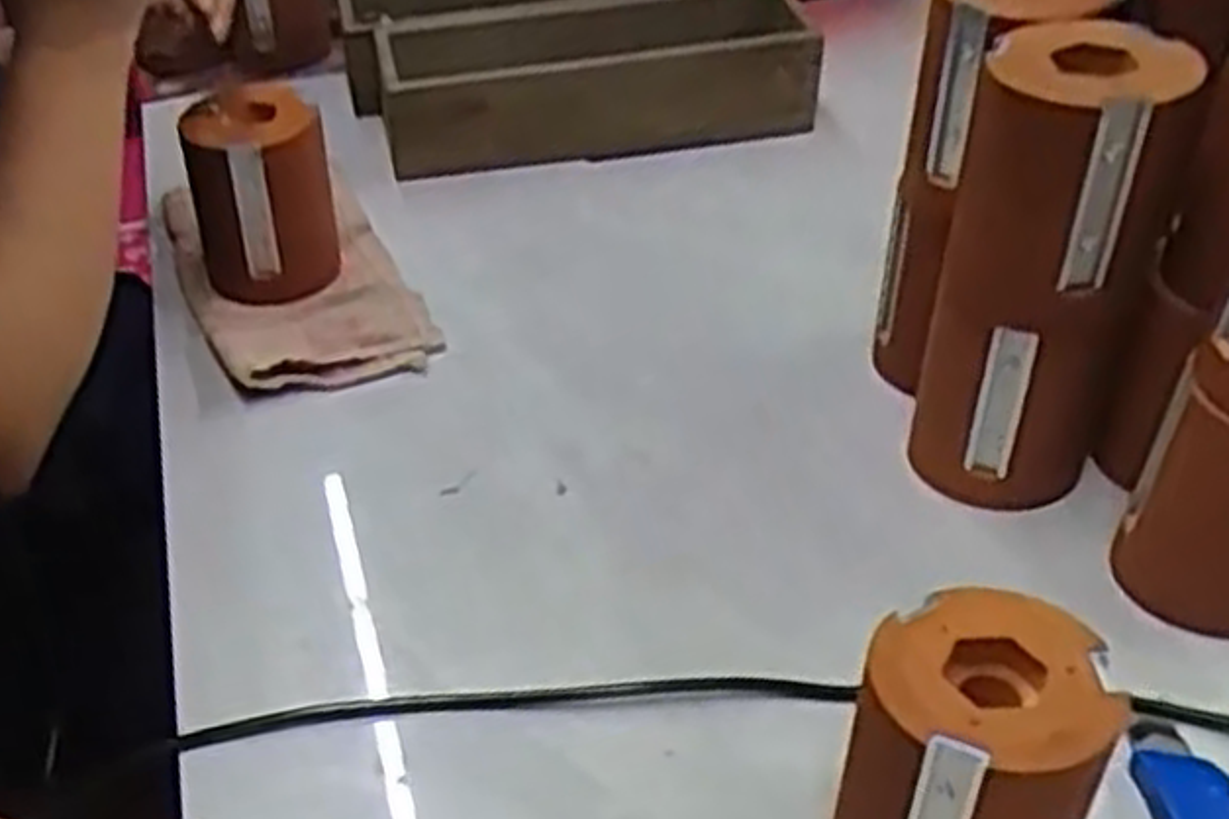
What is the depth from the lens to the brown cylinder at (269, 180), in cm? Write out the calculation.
Edge pixels: (238, 85), (282, 305)
Physical span parallel to the image plane ≈ 13.4 cm
Span in pixels = √((282 - 238)² + (305 - 85)²) = 224 px
Focal length ≈ 1400 px
Depth = focal length × physical span / span in pixels = 1400 × 13.4 / 224 = 83.8 cm
